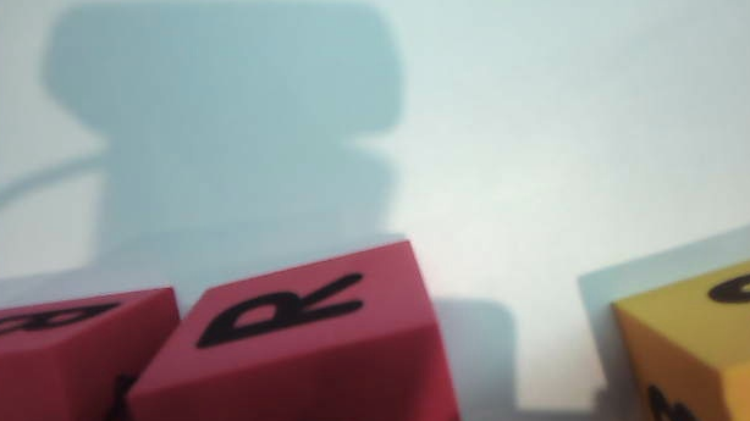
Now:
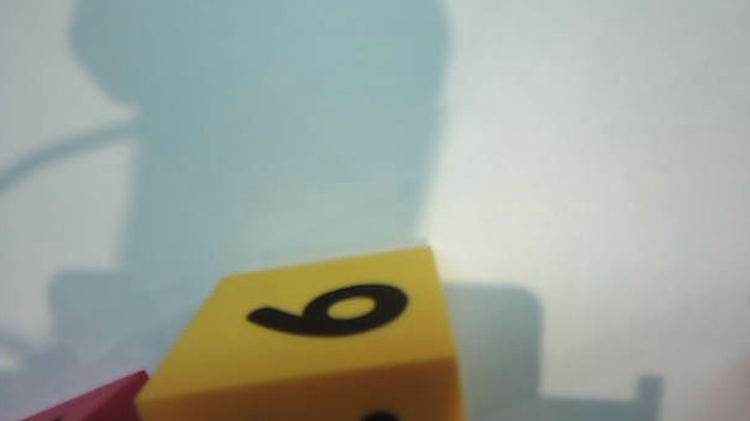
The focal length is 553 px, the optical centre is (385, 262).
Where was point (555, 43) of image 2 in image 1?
out of view
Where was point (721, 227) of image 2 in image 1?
out of view
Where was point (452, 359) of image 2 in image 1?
moved
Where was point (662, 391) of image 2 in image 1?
out of view
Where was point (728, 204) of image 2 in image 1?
out of view
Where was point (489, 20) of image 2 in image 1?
out of view
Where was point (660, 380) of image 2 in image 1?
out of view
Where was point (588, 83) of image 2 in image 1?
out of view
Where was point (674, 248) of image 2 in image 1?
out of view
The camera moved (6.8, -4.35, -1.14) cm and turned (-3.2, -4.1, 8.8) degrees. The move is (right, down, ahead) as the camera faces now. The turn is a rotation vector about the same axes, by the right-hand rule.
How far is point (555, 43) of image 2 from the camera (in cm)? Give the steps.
In image 1: out of view, so can't triangulate
Depth by eye ≈ 12.0 cm
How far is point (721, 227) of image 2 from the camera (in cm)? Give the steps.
In image 1: out of view, so can't triangulate
Depth by eye ≈ 12.5 cm
